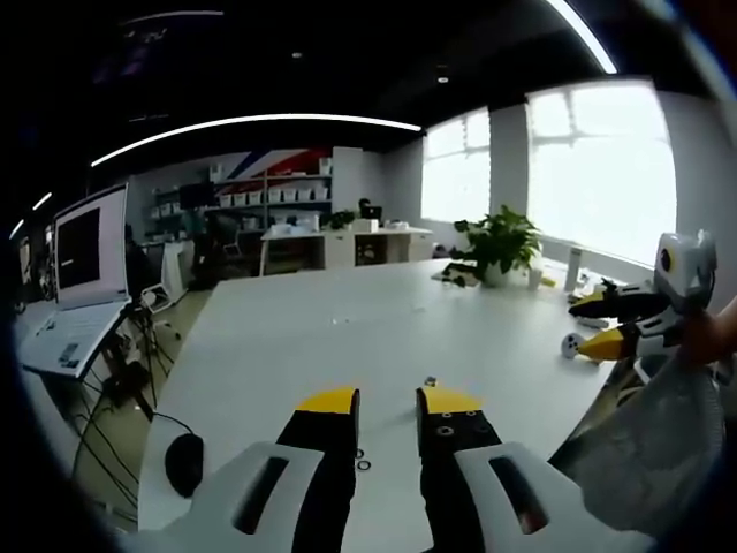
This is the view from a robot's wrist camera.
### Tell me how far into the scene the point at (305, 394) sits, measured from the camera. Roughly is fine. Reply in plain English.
The range from the camera to the point at (305, 394) is 386 mm.

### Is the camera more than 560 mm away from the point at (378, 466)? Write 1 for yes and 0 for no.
0

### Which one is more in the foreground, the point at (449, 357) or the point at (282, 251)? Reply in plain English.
Of the point at (449, 357) and the point at (282, 251), nearest the camera position is the point at (449, 357).

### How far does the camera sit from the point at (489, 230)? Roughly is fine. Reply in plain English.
The camera is separated from the point at (489, 230) by 1007 mm.

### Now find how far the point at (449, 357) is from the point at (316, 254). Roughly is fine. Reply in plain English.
The estimated distance from the point at (449, 357) to the point at (316, 254) is 3792 mm.

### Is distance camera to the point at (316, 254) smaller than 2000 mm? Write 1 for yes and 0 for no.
0

